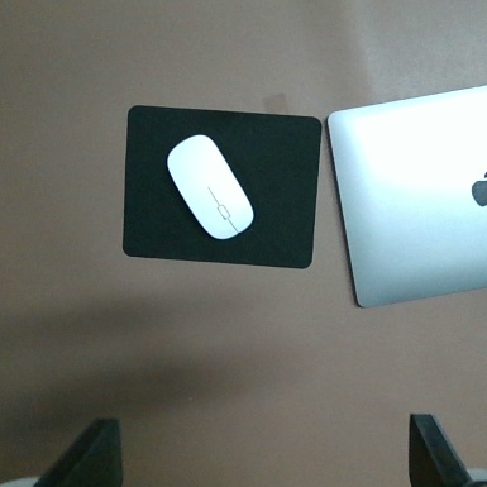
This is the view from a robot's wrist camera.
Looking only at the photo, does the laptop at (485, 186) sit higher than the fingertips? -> Yes.
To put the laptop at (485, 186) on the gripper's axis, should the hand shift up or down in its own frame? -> To aim directly at the laptop at (485, 186), the end effector must shift, in its own frame, up.
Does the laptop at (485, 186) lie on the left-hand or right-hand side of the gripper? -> In this image, the laptop at (485, 186) sits on the gripper's right.
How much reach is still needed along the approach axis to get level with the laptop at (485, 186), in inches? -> The forward offset of the laptop at (485, 186) from the gripper's fingertips along the gripper's pointing direction is 14.2in.
